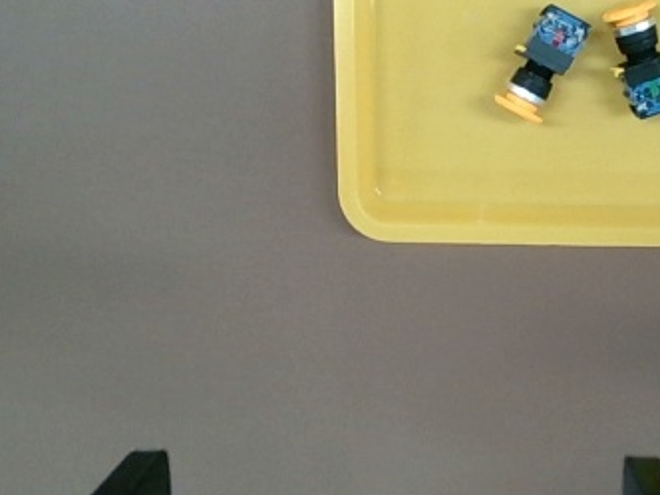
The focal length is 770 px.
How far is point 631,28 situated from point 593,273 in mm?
189

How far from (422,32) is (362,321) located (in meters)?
0.229

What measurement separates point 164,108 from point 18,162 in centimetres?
12.6

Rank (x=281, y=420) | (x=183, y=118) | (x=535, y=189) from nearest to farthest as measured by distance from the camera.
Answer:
(x=535, y=189) → (x=183, y=118) → (x=281, y=420)

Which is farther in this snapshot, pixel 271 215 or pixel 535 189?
pixel 271 215

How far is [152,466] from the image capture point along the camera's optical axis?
0.502 feet

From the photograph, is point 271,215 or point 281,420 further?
point 281,420

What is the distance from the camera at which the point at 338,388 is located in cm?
64.2

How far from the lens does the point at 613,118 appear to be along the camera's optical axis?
0.538 meters

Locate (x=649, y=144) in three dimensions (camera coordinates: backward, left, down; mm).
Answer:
(-538, -235, -76)

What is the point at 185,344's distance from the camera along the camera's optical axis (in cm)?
65.7

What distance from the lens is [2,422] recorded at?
710 mm

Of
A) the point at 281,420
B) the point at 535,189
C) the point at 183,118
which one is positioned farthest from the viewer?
the point at 281,420

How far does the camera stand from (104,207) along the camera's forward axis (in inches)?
25.02

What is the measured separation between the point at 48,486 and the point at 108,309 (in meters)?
0.177

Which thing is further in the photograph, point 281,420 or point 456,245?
point 281,420

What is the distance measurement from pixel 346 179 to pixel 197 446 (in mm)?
272

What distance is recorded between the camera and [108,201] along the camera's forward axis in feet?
2.078

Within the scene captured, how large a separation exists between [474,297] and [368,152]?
0.461ft

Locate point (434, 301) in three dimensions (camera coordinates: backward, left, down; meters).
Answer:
(-0.605, -0.083, 0.042)

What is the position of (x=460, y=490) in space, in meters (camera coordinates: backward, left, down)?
(-0.648, -0.110, 0.202)

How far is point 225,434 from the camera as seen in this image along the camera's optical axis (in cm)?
67.4

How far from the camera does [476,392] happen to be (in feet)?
2.035
